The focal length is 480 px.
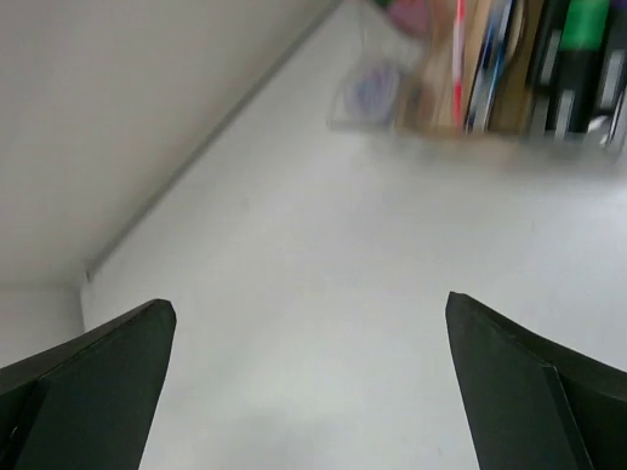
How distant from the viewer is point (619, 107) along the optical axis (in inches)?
12.49

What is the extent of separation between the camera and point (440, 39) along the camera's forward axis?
0.401 metres

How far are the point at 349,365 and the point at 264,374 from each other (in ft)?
0.419

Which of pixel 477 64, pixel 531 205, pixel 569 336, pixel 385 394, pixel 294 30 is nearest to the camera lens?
pixel 569 336

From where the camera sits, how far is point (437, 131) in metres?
0.419

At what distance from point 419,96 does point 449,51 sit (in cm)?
4.7

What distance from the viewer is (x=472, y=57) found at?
0.403m

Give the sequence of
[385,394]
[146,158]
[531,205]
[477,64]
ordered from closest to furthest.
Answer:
[531,205] < [477,64] < [385,394] < [146,158]

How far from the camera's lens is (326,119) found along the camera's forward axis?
528 millimetres

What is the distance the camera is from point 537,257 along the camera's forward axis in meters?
0.359

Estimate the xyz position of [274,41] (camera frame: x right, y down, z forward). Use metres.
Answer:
(-0.047, -0.234, 0.584)

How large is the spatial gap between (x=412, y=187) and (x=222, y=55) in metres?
0.296

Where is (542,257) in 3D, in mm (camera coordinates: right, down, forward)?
(174, 17, 357)

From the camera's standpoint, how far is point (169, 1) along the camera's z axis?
49.5 cm

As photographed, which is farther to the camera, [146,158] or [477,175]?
[146,158]

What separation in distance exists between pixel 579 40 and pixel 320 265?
305 millimetres

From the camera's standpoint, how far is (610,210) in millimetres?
329

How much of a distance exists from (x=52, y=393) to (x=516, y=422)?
0.288 feet

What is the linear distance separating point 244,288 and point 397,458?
0.270 metres

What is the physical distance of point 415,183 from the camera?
44.1cm

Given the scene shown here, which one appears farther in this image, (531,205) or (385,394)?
(385,394)

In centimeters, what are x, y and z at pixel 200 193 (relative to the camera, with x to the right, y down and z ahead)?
(-15.9, -5.9, 68.4)

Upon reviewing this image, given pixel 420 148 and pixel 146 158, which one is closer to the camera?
pixel 420 148
